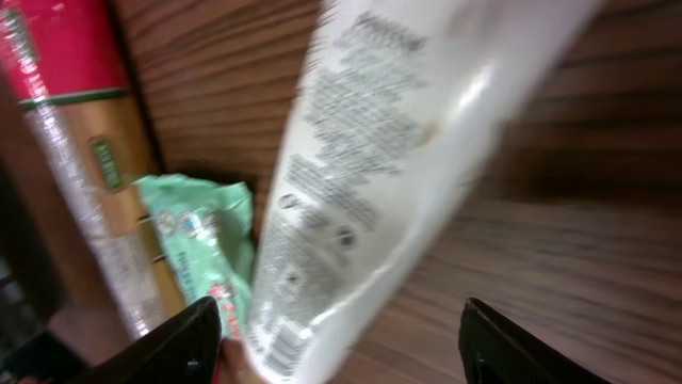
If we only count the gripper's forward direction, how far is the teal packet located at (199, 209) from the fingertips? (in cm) 8.4
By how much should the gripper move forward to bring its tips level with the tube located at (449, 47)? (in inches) 1.2
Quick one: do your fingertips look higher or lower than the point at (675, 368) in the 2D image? higher
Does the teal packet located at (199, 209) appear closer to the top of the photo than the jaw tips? yes
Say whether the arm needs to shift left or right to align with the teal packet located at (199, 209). left
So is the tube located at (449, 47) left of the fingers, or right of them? right
